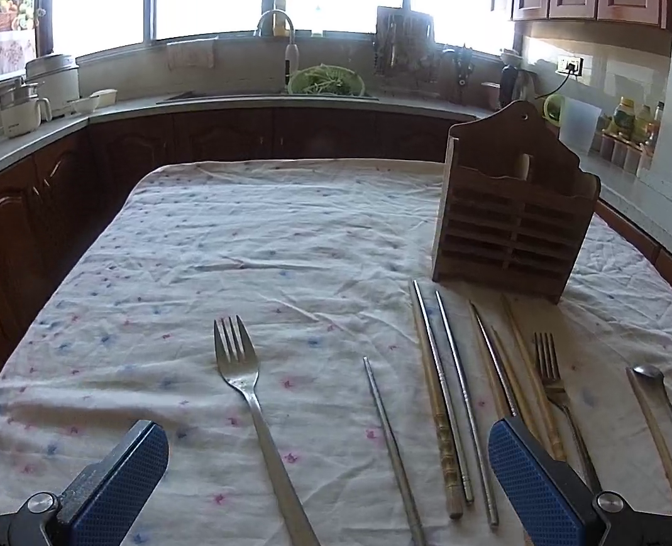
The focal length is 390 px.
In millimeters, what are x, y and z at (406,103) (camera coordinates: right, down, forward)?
(256, -620, 1302)

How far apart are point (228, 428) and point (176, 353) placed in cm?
8.1

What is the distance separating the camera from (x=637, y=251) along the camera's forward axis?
0.504 meters

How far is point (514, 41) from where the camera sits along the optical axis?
5.648 ft

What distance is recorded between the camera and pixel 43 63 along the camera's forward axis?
113.8 cm

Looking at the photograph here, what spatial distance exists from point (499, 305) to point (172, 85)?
1.830 meters

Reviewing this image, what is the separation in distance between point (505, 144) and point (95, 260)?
1.488 feet

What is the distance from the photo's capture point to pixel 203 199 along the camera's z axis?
1.712 ft

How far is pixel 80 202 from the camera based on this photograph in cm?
118.0

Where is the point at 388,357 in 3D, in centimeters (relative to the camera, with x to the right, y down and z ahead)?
(3.8, 6.2, 27.8)

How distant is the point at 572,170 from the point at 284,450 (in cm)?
37.4

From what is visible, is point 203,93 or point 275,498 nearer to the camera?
point 275,498

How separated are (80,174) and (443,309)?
1375 millimetres

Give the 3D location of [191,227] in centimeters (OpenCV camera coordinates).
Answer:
(-17.4, -5.7, 44.5)

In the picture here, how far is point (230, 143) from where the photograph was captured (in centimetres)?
128.5

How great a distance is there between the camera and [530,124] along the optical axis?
0.339m

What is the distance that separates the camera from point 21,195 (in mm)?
837

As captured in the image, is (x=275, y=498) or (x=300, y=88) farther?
(x=300, y=88)

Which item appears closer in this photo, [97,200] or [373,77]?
[97,200]

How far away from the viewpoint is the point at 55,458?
173 mm

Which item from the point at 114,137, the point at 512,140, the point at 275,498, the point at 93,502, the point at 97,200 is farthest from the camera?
the point at 97,200

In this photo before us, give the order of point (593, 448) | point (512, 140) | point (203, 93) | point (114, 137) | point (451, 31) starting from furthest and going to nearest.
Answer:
point (451, 31) > point (203, 93) > point (114, 137) > point (512, 140) > point (593, 448)

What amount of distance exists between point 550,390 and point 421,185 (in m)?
0.420
